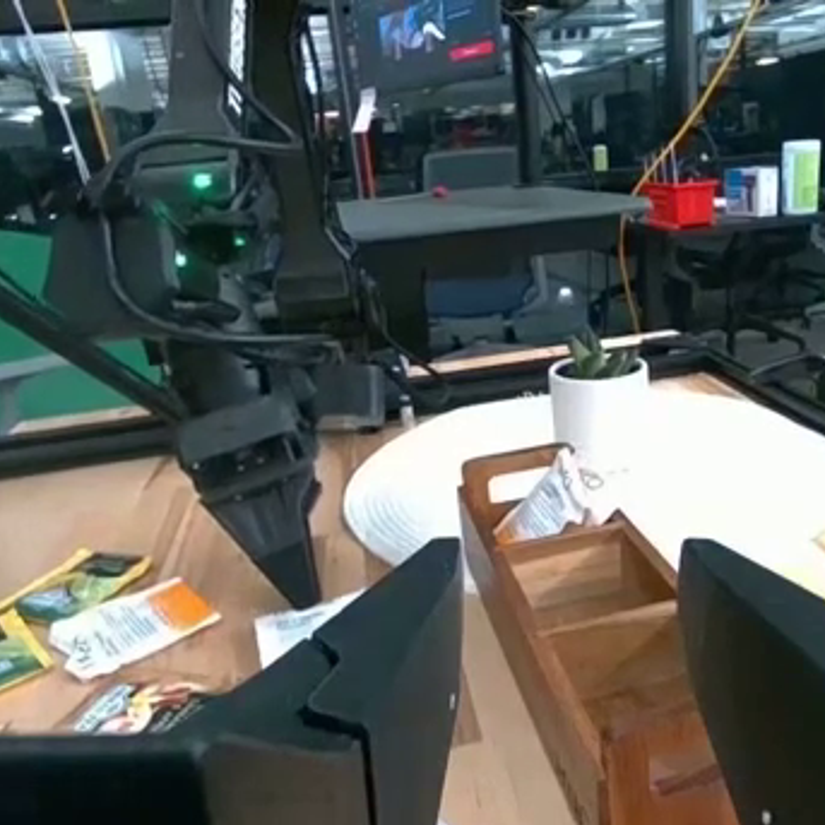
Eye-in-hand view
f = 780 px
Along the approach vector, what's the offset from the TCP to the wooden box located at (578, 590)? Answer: The wooden box located at (578, 590): 10.1 inches.
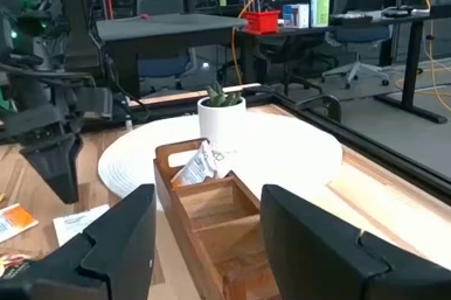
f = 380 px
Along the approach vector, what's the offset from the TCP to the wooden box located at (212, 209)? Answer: The wooden box located at (212, 209): 10.1 inches.
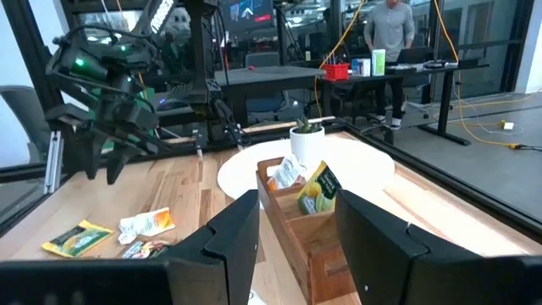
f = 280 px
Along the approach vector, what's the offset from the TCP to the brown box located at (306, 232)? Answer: The brown box located at (306, 232): 7.5 inches.
